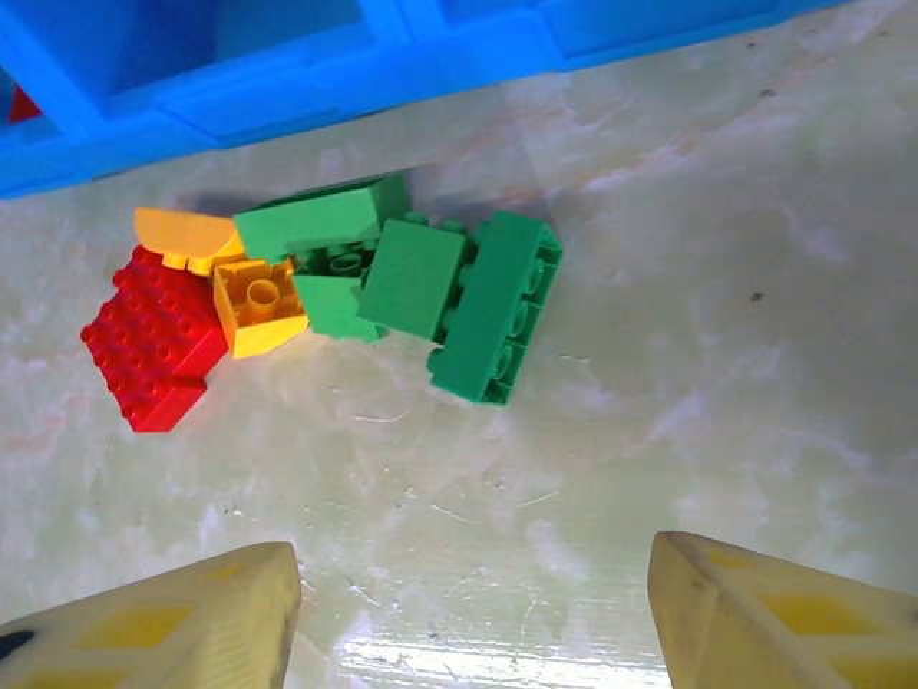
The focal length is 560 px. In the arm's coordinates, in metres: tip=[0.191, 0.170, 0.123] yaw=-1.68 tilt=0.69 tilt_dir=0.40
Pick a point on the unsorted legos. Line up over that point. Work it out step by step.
Unsorted legos: at (409, 274)
Where the gripper would land: (594, 493)
Offset right in the picture ≈ -0.055 m
Offset up in the picture ≈ 0.077 m
Picture right, in the arm's axes = (cos(yaw), sin(yaw)) = (cos(-1.68), sin(-1.68)) = (-0.109, -0.994)
Picture up, in the arm's axes = (-sin(yaw), cos(yaw)) = (0.994, -0.109)
Move = offset right * picture right + offset up * picture up = -0.055 * (-0.109, -0.994) + 0.077 * (0.994, -0.109) = (0.083, 0.046) m
Goal = tip + move = (0.191, 0.170) + (0.083, 0.046) = (0.274, 0.216) m
Distance to move = sqrt(0.083^2 + 0.046^2) = 0.095 m
Lined up before moving (within 0.02 m)? 0.095 >= 0.02, so no
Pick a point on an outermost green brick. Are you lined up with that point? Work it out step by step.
Outermost green brick: at (495, 307)
Where the gripper would land: (594, 493)
Offset right in the picture ≈ -0.023 m
Offset up in the picture ≈ 0.063 m
Picture right, in the arm's axes = (cos(yaw), sin(yaw)) = (cos(-1.68), sin(-1.68)) = (-0.109, -0.994)
Picture up, in the arm's axes = (-sin(yaw), cos(yaw)) = (0.994, -0.109)
Move = offset right * picture right + offset up * picture up = -0.023 * (-0.109, -0.994) + 0.063 * (0.994, -0.109) = (0.065, 0.016) m
Goal = tip + move = (0.191, 0.170) + (0.065, 0.016) = (0.256, 0.186) m
Distance to move = sqrt(0.065^2 + 0.016^2) = 0.067 m
Lined up (within 0.02 m)? 0.067 >= 0.02, so no
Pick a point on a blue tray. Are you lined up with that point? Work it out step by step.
Blue tray: at (289, 94)
Where the gripper would land: (594, 493)
Offset right in the picture ≈ -0.098 m
Offset up in the picture ≈ 0.151 m
Picture right, in the arm's axes = (cos(yaw), sin(yaw)) = (cos(-1.68), sin(-1.68)) = (-0.109, -0.994)
Picture up, in the arm's axes = (-sin(yaw), cos(yaw)) = (0.994, -0.109)
Move = offset right * picture right + offset up * picture up = -0.098 * (-0.109, -0.994) + 0.151 * (0.994, -0.109) = (0.161, 0.081) m
Goal = tip + move = (0.191, 0.170) + (0.161, 0.081) = (0.352, 0.251) m
Distance to move = sqrt(0.161^2 + 0.081^2) = 0.180 m
Lined up (within 0.02 m)? 0.180 >= 0.02, so no
